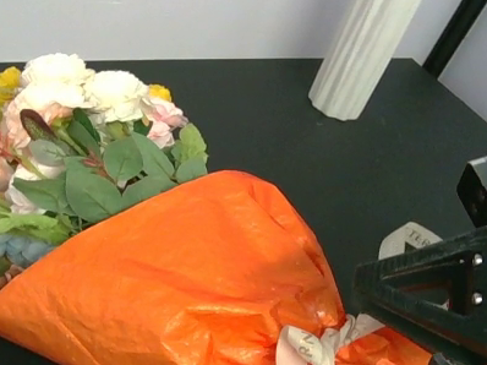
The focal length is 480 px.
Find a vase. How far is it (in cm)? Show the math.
Position in the image: (376, 22)
Endpoints: (350, 8), (403, 34)
Span in the image = sqrt((403 - 350)**2 + (34 - 8)**2) = 59 px
Physical span ~ 7.3 cm
Distance from the camera = focal length * physical span / span in the image = 480 * 7.3 / 59 = 59.4 cm
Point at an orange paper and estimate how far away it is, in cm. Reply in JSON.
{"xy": [167, 301], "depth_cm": 31.4}
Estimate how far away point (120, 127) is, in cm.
42.8
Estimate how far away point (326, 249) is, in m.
0.503
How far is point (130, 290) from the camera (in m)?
0.315
